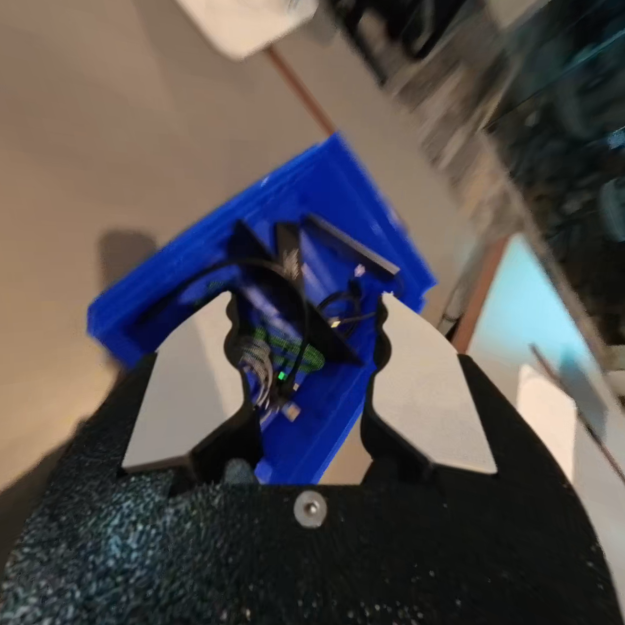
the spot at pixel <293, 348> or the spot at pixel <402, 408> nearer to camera spot at pixel <402, 408>
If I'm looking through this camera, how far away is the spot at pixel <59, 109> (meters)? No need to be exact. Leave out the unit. 0.26
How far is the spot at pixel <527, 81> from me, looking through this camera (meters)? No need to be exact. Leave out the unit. 2.79
